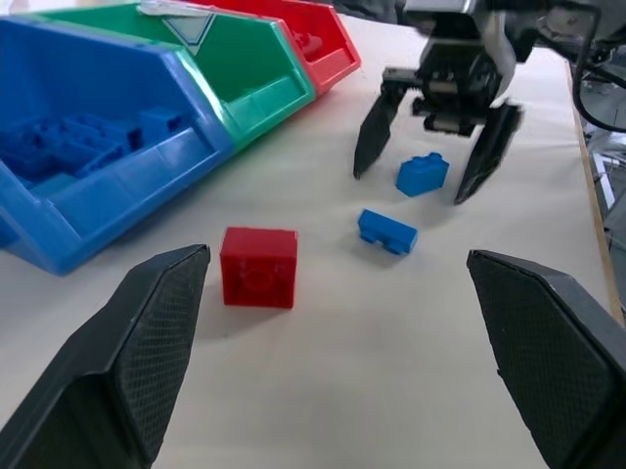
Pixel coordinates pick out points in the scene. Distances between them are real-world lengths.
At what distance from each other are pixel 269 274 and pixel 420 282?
75mm

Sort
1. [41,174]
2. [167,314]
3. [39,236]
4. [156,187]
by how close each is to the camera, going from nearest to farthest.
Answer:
[167,314] → [39,236] → [156,187] → [41,174]

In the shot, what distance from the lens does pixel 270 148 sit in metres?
0.29

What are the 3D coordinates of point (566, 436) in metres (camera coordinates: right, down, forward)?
(0.043, 0.034, 0.064)

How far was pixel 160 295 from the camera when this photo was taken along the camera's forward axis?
0.07 metres

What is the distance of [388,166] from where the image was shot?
0.921ft

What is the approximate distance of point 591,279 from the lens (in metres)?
0.20

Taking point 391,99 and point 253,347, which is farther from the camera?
point 391,99

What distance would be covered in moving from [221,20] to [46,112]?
0.16 meters

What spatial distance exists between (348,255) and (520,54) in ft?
0.58

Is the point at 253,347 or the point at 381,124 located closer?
the point at 253,347

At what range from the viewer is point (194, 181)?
20.6cm

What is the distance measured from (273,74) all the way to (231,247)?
21.4cm

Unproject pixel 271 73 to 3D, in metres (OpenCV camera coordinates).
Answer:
(-0.034, -0.135, 0.320)

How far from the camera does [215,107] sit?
22.9 cm

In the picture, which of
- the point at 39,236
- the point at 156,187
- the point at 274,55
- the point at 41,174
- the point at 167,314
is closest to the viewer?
the point at 167,314

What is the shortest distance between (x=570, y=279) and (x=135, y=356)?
8.1 centimetres

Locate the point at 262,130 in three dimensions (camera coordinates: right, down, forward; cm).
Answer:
(-3.4, -7.2, 26.3)

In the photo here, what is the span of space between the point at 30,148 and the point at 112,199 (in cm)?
12.7

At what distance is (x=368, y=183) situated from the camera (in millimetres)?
261

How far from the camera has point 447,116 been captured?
0.864ft

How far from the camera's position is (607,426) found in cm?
5.7

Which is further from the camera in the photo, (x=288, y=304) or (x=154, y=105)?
(x=154, y=105)
